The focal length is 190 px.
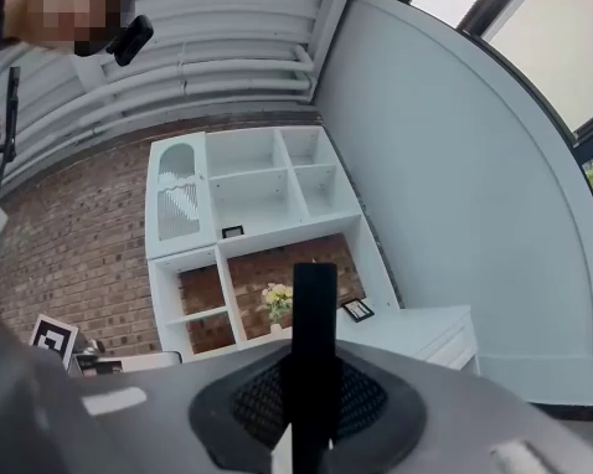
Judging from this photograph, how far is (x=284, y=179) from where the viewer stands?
3.214 feet

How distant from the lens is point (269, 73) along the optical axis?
1261 mm

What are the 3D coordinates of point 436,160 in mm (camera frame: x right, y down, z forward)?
(649, -367, 713)

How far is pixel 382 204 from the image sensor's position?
1123mm

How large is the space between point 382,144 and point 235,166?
923 millimetres

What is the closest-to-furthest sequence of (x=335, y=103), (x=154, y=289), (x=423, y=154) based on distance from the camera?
(x=154, y=289) < (x=423, y=154) < (x=335, y=103)

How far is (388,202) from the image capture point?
3.523ft

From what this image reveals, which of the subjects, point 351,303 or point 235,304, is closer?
point 235,304

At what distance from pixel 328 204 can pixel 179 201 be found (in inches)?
32.00

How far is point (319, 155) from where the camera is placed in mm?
1150

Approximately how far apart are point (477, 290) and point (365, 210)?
878 mm

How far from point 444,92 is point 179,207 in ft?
4.156

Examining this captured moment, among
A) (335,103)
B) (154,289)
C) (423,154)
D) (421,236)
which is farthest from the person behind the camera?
(335,103)

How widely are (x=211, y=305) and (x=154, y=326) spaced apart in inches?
13.35

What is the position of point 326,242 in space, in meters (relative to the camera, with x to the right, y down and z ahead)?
(0.190, 0.035, 1.160)

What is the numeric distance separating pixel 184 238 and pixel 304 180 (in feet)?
2.254

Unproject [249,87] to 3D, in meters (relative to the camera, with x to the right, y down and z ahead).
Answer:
(-0.372, -1.142, 1.210)

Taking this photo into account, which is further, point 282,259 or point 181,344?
point 282,259

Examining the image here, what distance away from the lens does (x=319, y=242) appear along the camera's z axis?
1.150m

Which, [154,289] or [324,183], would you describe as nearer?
[154,289]

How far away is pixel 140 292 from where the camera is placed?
2.759 ft

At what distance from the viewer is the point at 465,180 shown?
0.600 meters

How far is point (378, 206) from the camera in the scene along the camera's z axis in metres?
1.164
